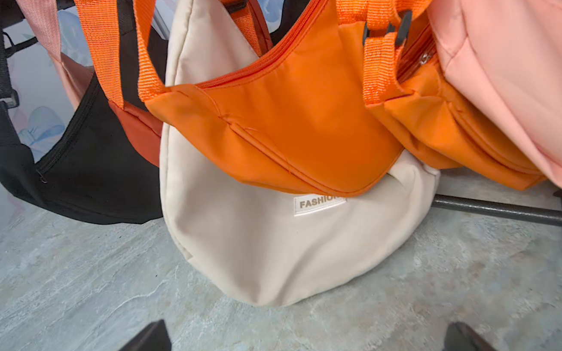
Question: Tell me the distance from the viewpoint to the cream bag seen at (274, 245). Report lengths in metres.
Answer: 0.262 metres.

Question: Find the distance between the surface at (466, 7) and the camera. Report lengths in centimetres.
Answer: 16.0 centimetres.

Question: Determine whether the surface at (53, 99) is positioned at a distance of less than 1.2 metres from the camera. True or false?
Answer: True.

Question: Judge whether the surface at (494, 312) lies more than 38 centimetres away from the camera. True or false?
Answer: False.

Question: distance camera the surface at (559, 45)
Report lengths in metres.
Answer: 0.160 metres.

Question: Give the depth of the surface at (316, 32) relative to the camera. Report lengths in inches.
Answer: 8.0 inches.

